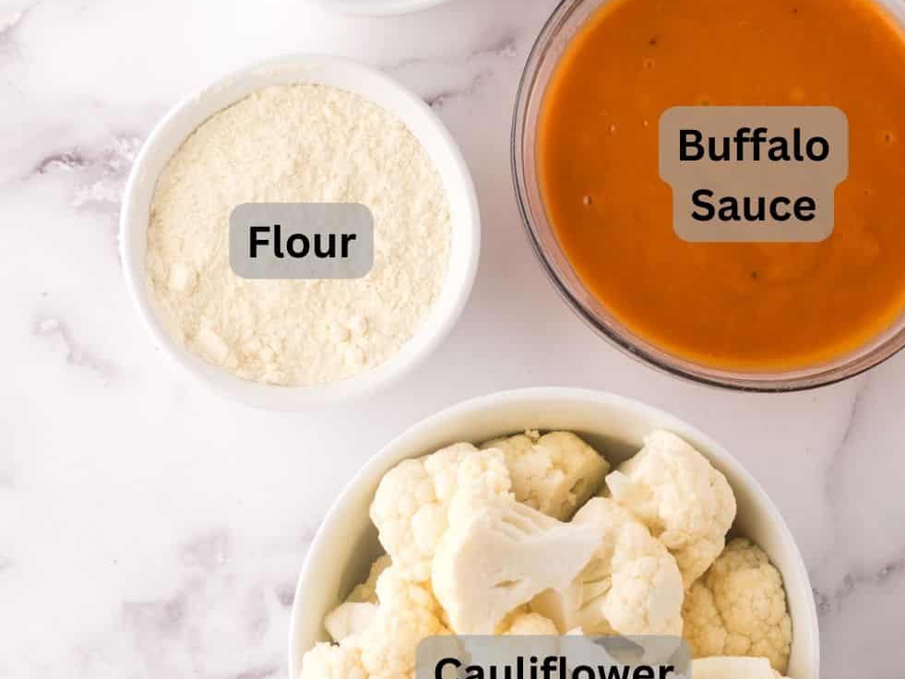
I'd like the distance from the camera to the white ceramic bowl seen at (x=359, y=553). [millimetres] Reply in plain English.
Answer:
The white ceramic bowl seen at (x=359, y=553) is at a depth of 701 millimetres.
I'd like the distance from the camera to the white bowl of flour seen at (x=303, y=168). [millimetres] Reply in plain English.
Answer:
The white bowl of flour seen at (x=303, y=168) is at a depth of 732 millimetres.
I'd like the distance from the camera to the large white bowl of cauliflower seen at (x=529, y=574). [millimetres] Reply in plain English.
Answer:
The large white bowl of cauliflower seen at (x=529, y=574) is at a depth of 666 millimetres.
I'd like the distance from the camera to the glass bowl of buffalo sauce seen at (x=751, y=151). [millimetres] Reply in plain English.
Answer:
The glass bowl of buffalo sauce seen at (x=751, y=151) is at a depth of 726 millimetres.
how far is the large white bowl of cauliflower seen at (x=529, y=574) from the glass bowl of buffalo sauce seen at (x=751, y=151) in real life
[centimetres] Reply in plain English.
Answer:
Between the glass bowl of buffalo sauce seen at (x=751, y=151) and the large white bowl of cauliflower seen at (x=529, y=574), the distance is 15.7 centimetres.
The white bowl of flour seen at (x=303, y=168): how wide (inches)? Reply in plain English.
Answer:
A grasp on the white bowl of flour seen at (x=303, y=168) requires a jaw opening of about 4.5 inches.
